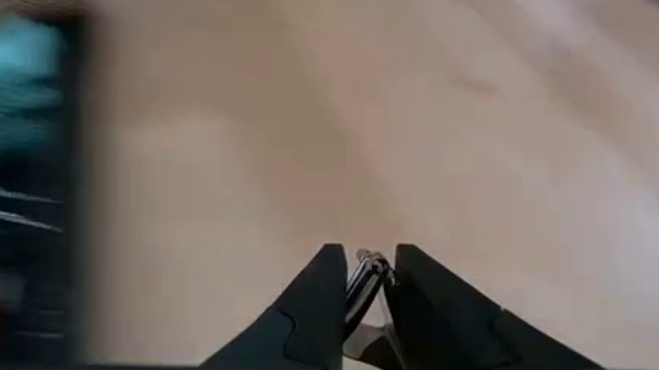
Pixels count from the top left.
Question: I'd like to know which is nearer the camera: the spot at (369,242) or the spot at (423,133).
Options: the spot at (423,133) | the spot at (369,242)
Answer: the spot at (369,242)

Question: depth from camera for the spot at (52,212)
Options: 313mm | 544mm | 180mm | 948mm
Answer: 180mm

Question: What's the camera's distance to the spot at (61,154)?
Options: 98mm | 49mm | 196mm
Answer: 196mm

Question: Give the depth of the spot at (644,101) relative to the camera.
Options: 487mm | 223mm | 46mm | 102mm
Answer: 223mm

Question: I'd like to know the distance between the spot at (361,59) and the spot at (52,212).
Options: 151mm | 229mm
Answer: 151mm

